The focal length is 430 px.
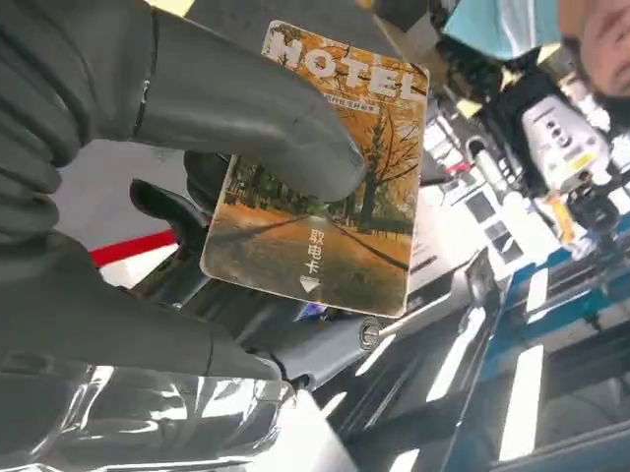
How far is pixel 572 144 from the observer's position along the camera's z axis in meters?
1.773

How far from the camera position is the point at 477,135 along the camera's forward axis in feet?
6.328

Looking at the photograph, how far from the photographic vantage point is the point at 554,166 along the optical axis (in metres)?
1.809

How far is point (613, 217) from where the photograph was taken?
194.3cm
